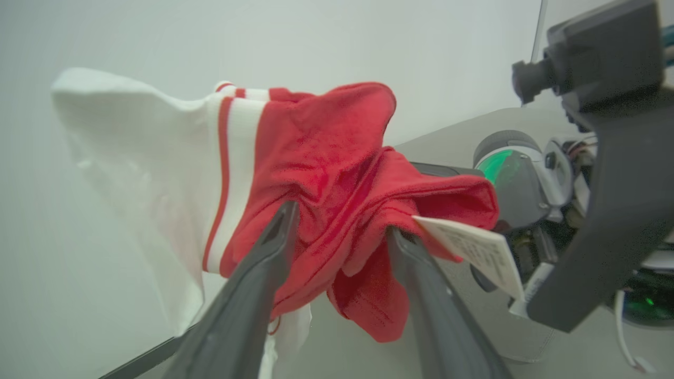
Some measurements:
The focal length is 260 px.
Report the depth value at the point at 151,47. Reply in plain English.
From where the picture was taken, the point at 151,47 is about 40.4cm away.

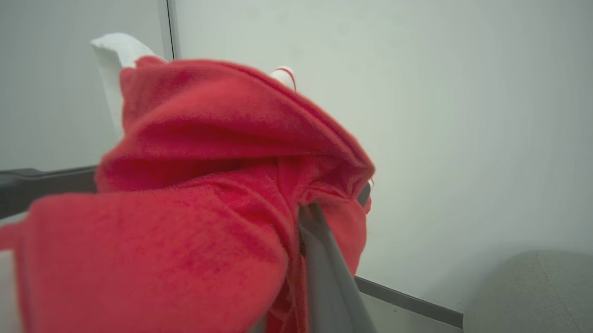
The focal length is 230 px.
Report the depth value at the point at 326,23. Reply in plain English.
From where the picture was taken, the point at 326,23 is about 46.3cm away.

